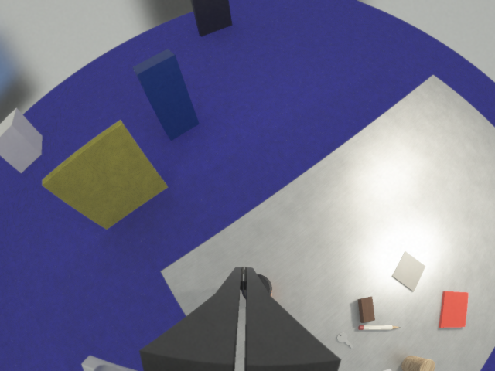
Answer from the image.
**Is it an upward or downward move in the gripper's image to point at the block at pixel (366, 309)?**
down

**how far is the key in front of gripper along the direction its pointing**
25.1 cm

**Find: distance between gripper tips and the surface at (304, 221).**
42.4 cm

